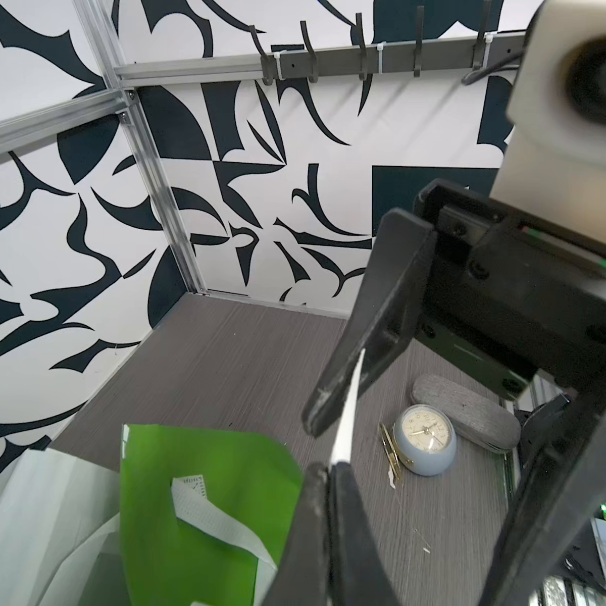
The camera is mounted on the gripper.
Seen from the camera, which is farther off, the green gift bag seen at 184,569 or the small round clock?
the small round clock
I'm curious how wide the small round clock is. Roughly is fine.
9cm
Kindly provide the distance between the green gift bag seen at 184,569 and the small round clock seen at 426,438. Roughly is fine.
34cm
